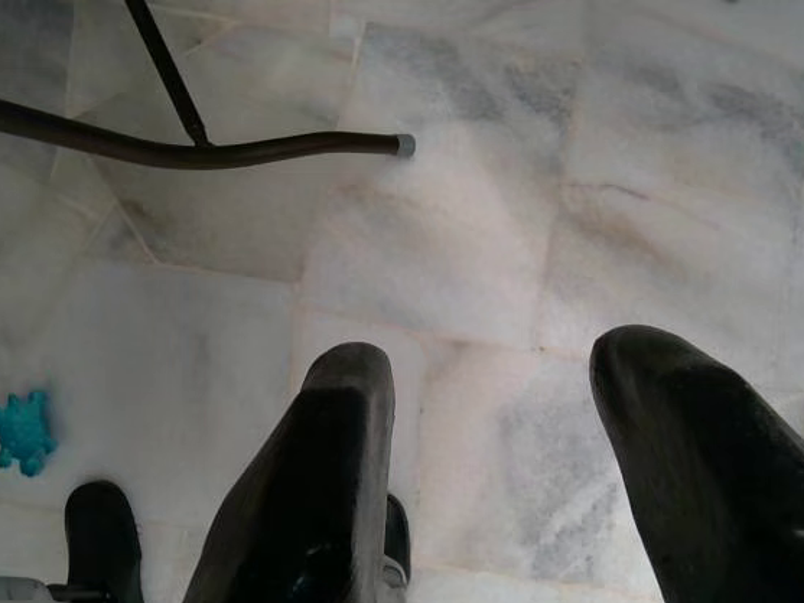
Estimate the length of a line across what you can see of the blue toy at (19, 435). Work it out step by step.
Physical size ≈ 9.3 cm
Edges: (13, 392), (26, 476)
Apparent size = √((26 - 13)² + (476 - 392)²) = 85 px
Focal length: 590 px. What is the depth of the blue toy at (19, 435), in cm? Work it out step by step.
Depth = focal length · physical size / apparent size = 590 · 9.3 / 85 = 64.6 cm
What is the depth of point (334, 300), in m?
0.669
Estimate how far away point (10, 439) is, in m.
0.629
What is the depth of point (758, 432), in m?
0.066
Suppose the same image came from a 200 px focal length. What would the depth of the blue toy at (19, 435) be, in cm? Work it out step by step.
Depth = focal length · physical size / apparent size = 200 · 9.3 / 85 = 21.9 cm
